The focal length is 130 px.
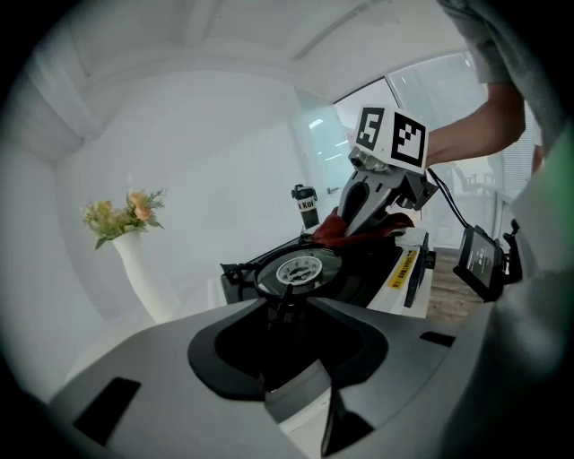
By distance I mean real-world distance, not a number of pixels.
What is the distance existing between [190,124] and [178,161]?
32.2 cm

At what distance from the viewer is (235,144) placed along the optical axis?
3.079 feet

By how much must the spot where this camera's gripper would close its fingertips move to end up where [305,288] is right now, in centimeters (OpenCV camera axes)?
(1.5, 1.3, 4.2)

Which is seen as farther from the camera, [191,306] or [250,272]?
[191,306]

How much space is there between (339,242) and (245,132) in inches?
48.37

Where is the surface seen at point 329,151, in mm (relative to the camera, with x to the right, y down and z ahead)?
(545, -992, 1497)

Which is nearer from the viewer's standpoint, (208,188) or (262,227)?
(208,188)

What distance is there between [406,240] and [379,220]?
5.9 cm

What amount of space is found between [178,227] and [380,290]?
3.445 feet

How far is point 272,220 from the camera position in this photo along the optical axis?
115.9 cm

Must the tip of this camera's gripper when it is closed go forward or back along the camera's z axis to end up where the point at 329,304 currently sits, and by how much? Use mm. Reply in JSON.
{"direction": "back", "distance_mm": 31}

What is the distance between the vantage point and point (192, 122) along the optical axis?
2.402 feet

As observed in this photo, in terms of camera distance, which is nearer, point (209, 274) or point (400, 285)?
point (400, 285)

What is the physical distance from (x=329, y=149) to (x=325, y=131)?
0.806 feet

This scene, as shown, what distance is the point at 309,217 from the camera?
57.6 centimetres

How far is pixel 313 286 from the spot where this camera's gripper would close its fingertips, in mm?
50

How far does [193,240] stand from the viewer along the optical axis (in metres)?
0.825

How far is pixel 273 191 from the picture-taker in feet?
3.798

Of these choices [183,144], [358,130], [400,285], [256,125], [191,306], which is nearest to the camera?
[400,285]

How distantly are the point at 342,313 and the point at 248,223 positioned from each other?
3.401ft

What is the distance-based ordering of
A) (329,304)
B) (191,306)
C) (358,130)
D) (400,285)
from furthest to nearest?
(191,306) → (358,130) → (400,285) → (329,304)

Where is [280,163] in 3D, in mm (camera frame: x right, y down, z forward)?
(-50, -629, 1170)

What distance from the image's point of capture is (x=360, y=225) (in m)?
0.176

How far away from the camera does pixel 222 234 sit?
938 millimetres

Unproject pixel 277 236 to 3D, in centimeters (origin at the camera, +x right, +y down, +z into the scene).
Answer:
(-7.1, 4.0, 118.9)

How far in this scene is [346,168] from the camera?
169.3cm

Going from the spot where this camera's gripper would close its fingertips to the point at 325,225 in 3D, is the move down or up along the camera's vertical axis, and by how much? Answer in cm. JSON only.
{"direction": "up", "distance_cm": 6.4}
